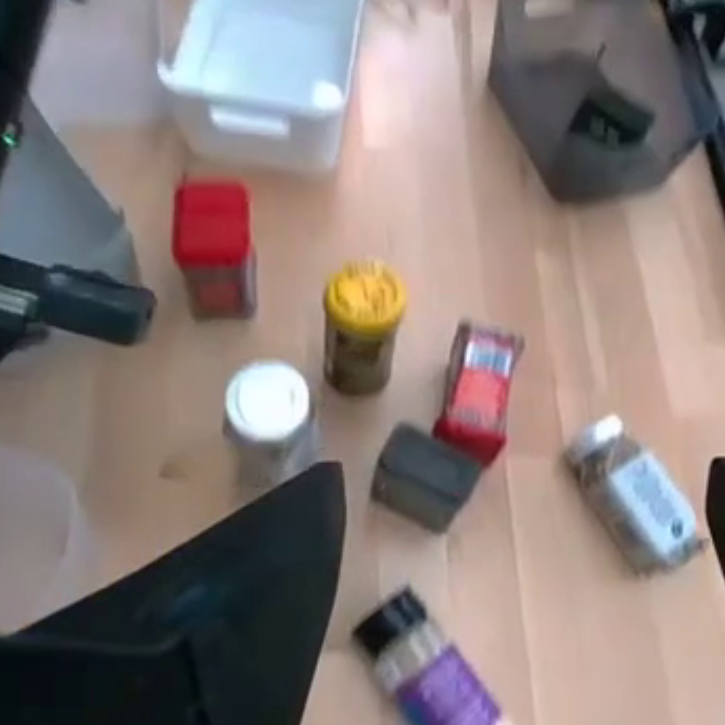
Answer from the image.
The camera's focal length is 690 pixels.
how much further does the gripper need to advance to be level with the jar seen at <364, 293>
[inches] Roughly 12.2 inches.
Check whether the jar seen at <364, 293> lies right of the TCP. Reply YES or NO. NO.
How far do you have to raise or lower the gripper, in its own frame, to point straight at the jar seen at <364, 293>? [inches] Down 1.7 inches.
